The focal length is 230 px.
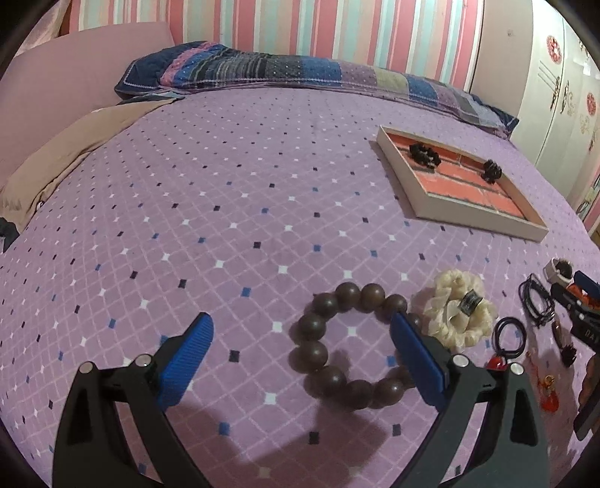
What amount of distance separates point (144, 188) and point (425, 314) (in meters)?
0.363

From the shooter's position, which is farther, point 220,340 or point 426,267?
point 426,267

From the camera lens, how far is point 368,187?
294 mm

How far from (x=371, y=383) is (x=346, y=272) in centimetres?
9.5

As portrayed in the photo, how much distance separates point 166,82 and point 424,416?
1.332 metres

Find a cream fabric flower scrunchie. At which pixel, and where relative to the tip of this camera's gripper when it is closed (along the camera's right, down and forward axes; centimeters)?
[459, 314], offset (13.6, 2.3, 2.6)

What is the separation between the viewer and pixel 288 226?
229 millimetres

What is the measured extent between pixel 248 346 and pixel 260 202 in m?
0.161

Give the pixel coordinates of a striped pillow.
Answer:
[300, 71]

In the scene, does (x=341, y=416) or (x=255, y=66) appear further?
(x=255, y=66)

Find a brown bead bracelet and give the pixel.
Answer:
(319, 349)

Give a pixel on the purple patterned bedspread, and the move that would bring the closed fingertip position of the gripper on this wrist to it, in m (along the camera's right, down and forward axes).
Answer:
(225, 225), offset (-0.075, -0.055, 0.092)

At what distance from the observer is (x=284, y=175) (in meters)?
0.299

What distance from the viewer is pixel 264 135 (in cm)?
40.3

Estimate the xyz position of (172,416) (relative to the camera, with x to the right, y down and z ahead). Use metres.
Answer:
(-0.081, 0.108, 0.099)

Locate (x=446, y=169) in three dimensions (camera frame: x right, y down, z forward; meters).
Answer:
(0.291, -0.153, 0.375)

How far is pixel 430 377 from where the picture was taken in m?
0.066

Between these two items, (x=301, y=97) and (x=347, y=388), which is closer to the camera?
(x=347, y=388)

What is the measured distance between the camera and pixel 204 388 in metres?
0.118

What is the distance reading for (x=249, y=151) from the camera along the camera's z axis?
34.8 cm

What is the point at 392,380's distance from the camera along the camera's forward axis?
0.115m
